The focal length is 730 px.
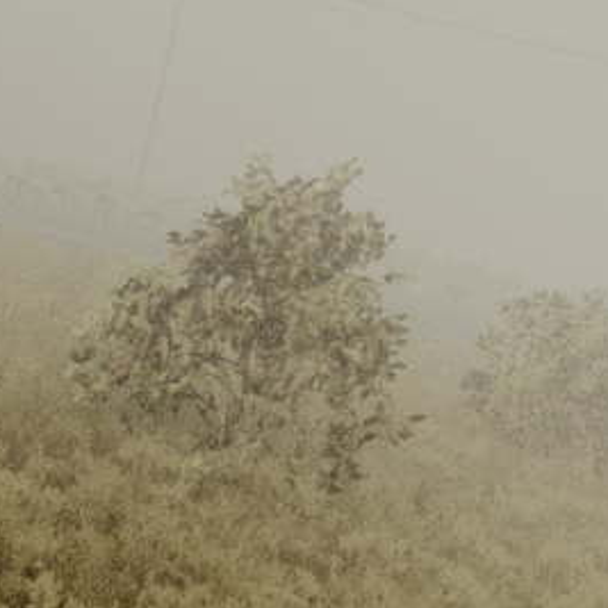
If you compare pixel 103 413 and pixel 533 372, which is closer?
pixel 103 413

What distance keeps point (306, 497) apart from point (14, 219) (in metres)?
18.5

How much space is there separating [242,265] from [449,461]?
12.1 ft

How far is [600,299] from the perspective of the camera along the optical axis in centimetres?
1282

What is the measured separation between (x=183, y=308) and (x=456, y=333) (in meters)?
14.6

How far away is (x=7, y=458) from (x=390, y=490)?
454 cm

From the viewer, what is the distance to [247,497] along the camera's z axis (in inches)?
294

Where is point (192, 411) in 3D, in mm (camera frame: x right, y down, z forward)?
(-1480, 1409, 9234)

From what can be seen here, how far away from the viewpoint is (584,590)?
711cm

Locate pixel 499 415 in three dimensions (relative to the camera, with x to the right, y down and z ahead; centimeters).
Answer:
(292, 177, 1160)

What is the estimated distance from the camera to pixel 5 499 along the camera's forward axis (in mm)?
5579

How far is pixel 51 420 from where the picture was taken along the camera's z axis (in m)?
8.29

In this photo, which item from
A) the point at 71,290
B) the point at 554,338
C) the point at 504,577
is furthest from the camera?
the point at 71,290

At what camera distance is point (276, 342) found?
8296mm

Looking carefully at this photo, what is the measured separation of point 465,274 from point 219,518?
24750mm

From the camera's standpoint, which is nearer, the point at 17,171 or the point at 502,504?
the point at 502,504

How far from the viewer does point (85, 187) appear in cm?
3348

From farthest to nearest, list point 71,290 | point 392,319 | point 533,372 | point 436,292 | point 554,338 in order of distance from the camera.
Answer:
point 436,292 → point 71,290 → point 554,338 → point 533,372 → point 392,319

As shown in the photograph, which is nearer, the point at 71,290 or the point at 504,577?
the point at 504,577

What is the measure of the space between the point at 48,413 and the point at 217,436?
2267 mm

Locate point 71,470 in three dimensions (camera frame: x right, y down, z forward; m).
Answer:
(-2.44, 1.74, 7.20)

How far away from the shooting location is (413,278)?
92.5ft

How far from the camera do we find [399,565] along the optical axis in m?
6.71
